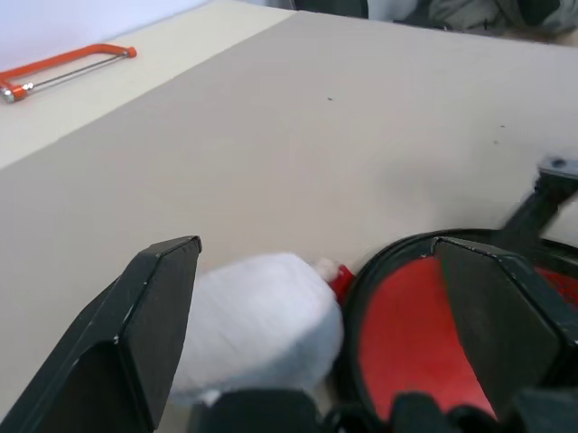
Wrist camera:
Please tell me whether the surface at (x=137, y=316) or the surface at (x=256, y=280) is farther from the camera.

the surface at (x=256, y=280)

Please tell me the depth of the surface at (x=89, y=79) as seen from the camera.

49.8 centimeters

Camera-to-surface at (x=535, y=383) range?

6.3 centimeters

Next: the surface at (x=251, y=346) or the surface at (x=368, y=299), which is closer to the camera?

the surface at (x=251, y=346)

